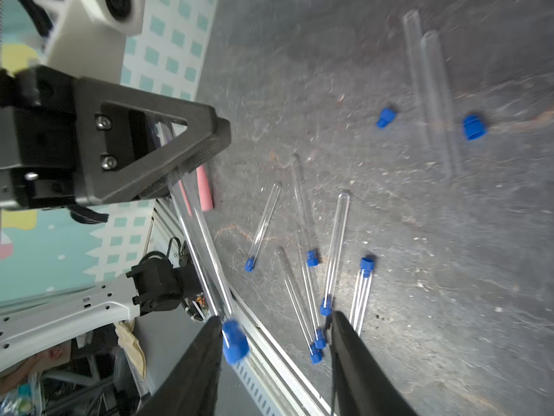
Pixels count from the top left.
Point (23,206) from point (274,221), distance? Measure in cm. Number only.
31.1
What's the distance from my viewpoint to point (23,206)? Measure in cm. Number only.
12.4
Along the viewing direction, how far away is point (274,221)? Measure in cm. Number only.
40.4
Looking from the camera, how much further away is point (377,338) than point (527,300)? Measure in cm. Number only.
8.1
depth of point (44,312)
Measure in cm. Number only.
33.7
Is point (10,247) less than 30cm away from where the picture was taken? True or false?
False.
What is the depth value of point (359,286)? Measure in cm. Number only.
31.1
